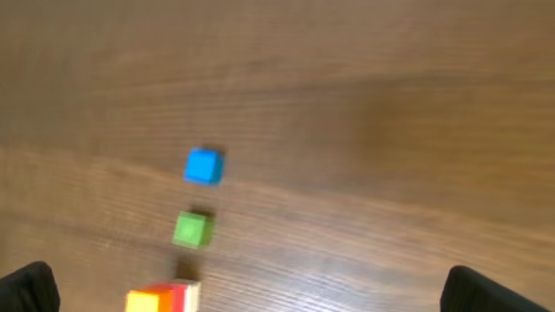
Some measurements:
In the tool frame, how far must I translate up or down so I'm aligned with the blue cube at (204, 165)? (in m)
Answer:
down: 0.107
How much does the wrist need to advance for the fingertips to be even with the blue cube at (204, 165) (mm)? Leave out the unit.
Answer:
252
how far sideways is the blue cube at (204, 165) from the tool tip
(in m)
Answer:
left: 0.044
